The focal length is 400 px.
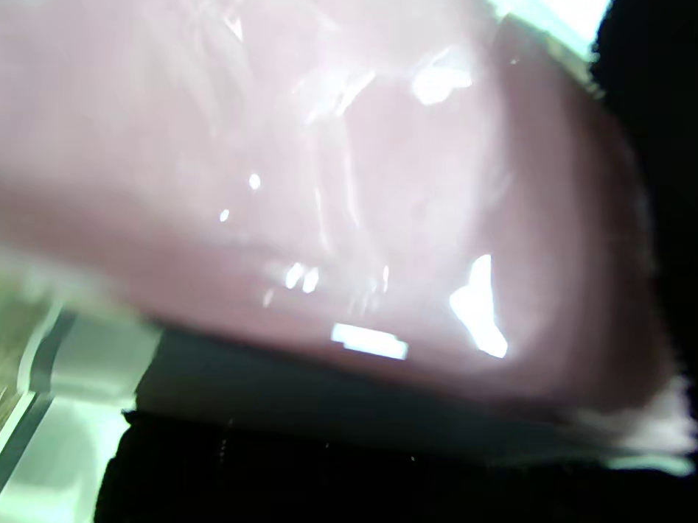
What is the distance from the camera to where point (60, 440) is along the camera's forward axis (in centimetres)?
48.3

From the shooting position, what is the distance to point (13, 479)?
453mm

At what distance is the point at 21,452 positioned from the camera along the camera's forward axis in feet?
1.517

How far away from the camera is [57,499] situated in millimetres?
461

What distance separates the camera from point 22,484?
0.455 m

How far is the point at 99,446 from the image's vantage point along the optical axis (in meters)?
0.493

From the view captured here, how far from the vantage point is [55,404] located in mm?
495

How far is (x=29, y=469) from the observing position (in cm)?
46.2
